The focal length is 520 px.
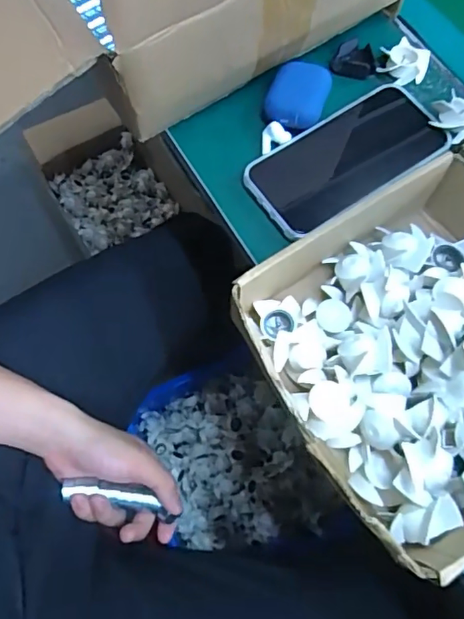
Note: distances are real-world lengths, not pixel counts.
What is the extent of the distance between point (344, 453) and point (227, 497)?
613 mm

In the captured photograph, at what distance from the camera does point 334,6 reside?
0.41 m

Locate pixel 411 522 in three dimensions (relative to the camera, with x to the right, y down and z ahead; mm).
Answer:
(105, 124, 326)

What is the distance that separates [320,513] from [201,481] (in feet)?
0.66

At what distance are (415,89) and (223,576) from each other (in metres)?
0.49

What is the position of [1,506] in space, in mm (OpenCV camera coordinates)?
(-201, 169, 455)

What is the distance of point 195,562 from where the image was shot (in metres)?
0.52

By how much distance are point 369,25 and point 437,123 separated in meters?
0.12

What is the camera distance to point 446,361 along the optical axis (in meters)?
0.33

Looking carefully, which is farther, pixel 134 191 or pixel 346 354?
pixel 134 191

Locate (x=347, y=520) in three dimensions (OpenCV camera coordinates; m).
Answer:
(0.184, 0.340, 0.890)

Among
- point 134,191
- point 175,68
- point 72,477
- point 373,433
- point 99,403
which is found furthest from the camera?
point 134,191

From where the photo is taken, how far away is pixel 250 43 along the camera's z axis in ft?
1.28

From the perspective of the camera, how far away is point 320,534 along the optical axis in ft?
2.91

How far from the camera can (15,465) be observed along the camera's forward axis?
477 millimetres

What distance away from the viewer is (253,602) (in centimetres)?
49.7

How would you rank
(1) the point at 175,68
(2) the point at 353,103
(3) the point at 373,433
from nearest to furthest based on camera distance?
(3) the point at 373,433, (1) the point at 175,68, (2) the point at 353,103

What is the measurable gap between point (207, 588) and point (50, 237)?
3.449 feet

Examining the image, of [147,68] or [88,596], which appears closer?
[147,68]

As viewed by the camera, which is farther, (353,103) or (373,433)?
(353,103)

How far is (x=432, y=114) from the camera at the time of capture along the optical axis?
44.9 cm

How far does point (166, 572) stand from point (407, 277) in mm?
348

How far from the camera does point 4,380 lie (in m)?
0.46
